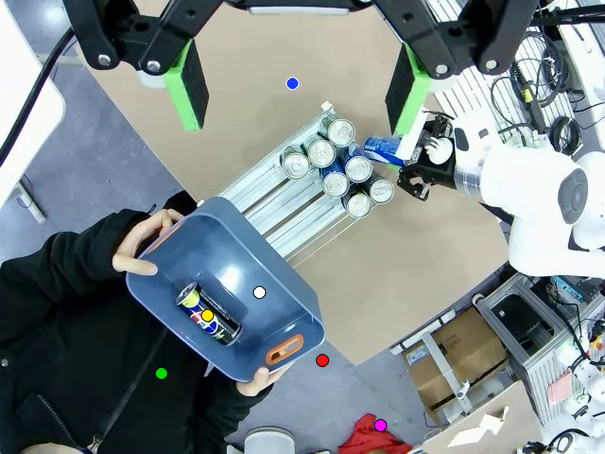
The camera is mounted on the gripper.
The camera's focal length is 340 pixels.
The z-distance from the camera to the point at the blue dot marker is 70.1 cm.
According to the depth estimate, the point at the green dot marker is 53.4 cm from the camera.
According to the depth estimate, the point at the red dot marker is 207.1 cm from the camera.
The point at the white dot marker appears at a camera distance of 57.4 cm.
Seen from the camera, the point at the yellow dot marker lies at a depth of 52.2 cm.
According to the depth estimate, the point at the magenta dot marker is 240.2 cm from the camera.
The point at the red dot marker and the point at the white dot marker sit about 170.3 cm from each other.
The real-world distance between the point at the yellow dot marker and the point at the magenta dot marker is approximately 255.9 cm.
